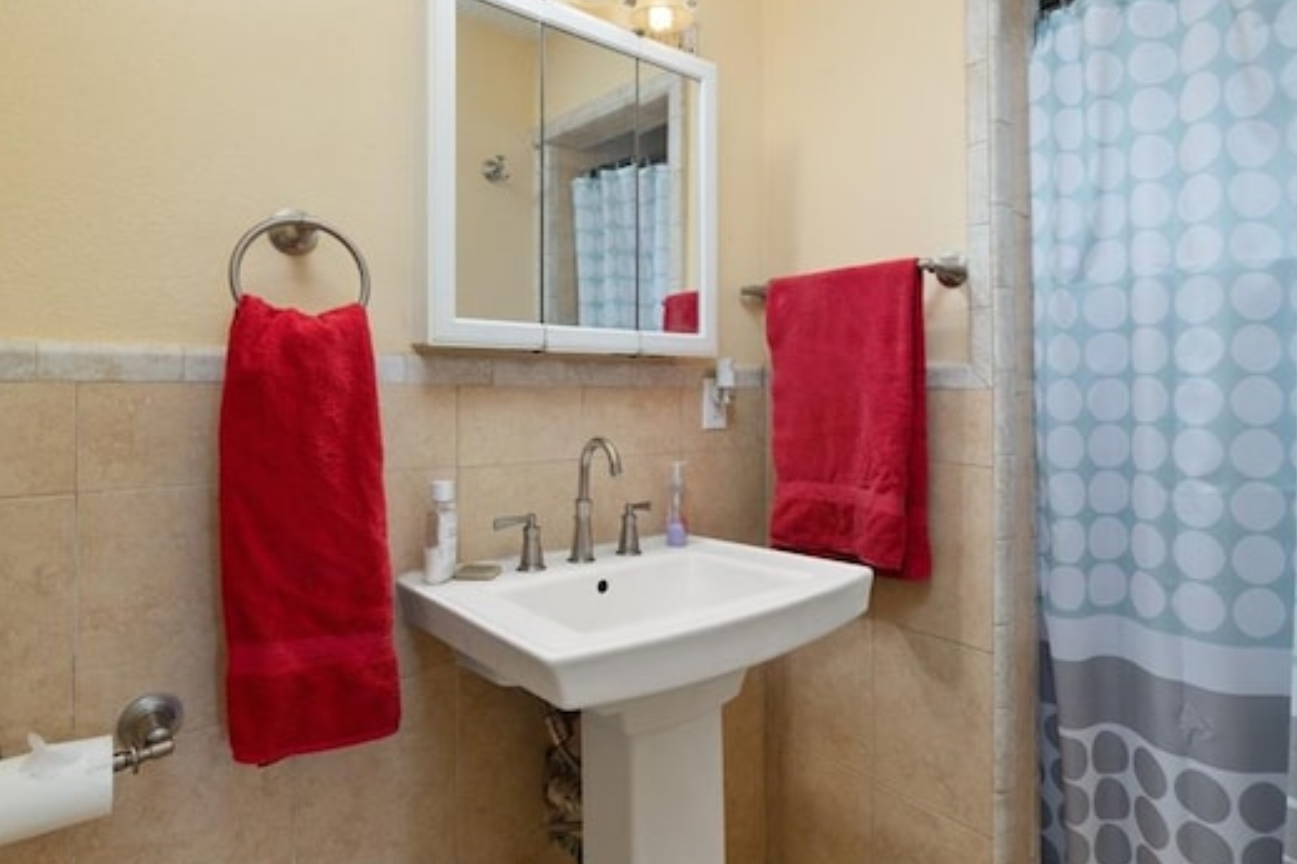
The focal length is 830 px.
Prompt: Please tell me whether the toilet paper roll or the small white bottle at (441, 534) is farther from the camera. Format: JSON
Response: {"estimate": "small white bottle"}

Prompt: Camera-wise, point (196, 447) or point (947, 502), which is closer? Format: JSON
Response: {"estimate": "point (196, 447)"}

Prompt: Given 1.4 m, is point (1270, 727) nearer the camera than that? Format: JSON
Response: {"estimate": true}

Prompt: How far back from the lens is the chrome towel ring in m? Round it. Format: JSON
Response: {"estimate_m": 0.90}

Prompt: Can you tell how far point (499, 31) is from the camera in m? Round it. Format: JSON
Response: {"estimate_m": 1.04}

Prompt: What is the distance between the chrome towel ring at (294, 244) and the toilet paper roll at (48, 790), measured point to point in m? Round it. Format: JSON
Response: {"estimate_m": 0.55}

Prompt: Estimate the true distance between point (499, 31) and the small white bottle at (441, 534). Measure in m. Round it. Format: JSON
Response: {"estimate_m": 0.62}

